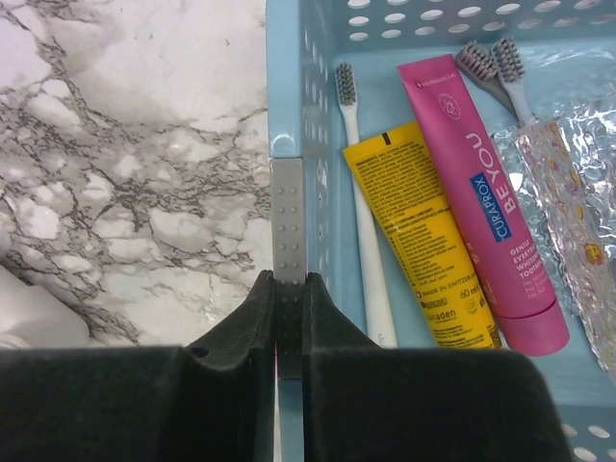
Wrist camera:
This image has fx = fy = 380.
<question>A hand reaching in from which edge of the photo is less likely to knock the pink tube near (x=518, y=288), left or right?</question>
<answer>left</answer>
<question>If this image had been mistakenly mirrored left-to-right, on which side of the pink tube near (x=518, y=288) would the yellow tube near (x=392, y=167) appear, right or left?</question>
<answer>right</answer>
